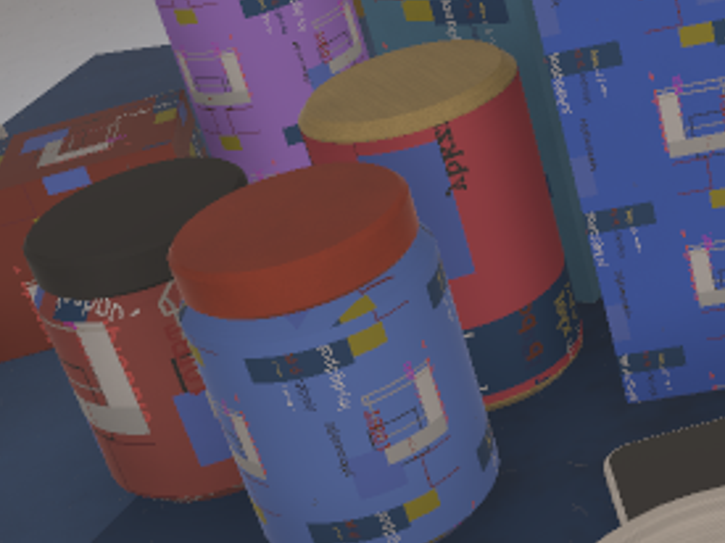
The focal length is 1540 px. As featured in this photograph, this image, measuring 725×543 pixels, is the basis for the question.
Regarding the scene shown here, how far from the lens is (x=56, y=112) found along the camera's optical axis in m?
0.994

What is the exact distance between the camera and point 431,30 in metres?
0.552

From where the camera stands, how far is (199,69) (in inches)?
26.76

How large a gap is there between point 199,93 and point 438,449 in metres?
0.288

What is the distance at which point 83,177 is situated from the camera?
0.642 metres

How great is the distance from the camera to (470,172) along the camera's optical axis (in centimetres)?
48.6

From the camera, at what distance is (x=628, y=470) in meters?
0.455

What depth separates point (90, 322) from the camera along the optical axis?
0.494 m

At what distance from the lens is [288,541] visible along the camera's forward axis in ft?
1.527

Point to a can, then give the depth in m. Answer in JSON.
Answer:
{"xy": [465, 196], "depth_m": 0.488}

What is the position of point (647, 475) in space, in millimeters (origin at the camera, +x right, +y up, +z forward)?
(84, -60, 449)

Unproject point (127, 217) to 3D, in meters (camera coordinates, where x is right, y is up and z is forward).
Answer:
(-0.075, 0.017, 0.509)
